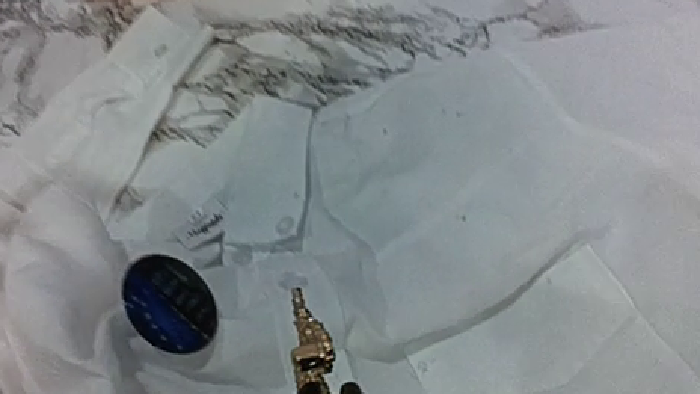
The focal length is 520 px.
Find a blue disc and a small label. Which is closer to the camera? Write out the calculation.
Blue disc: at (168, 302), depth ≈ 19.0 cm
Small label: at (205, 224), depth ≈ 29.1 cm
Depths: 19.0 < 29.1
Answer: blue disc
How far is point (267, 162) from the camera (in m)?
0.308
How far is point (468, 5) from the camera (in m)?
0.367
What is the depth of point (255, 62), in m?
0.376
